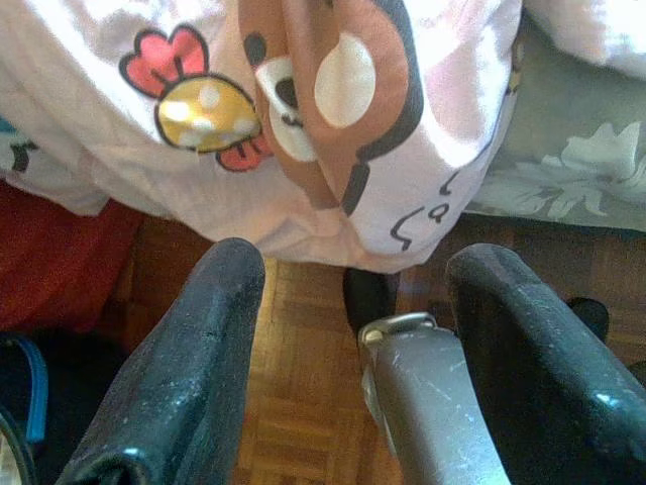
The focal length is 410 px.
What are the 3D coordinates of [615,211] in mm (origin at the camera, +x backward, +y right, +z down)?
(-384, 280, -30)

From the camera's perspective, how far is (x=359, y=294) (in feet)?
2.131

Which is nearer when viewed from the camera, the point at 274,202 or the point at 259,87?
the point at 259,87

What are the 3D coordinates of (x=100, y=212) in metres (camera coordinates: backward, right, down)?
(-0.558, -0.309, -0.042)

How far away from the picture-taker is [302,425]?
67.8 centimetres

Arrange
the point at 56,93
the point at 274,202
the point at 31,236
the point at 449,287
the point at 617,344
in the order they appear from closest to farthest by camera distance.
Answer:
the point at 449,287 < the point at 56,93 < the point at 274,202 < the point at 31,236 < the point at 617,344

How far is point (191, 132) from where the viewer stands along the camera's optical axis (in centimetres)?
28.4

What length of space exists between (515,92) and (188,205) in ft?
0.924

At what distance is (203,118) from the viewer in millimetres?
275

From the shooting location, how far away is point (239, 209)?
385 mm

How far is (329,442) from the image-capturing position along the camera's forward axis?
674mm

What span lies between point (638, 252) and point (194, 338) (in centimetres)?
80.0

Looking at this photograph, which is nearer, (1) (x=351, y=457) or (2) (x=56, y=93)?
(2) (x=56, y=93)

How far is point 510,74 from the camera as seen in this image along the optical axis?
206mm

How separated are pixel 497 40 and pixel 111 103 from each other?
239 mm

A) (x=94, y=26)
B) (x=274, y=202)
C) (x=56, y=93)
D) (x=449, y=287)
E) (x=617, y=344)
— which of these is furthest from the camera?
(x=617, y=344)

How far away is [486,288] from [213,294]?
5.4 cm

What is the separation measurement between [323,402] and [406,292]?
9.05 inches

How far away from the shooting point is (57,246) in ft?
1.682

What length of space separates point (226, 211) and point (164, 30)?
17.0 cm

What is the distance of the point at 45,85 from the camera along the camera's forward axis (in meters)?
0.273

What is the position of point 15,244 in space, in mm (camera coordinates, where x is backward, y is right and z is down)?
(-466, -357, 1)

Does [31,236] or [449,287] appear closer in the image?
[449,287]
